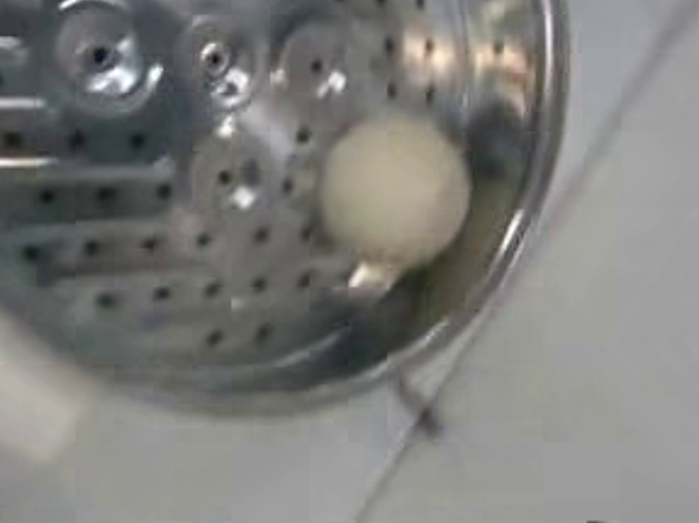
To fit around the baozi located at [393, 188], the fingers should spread 6.9 cm.
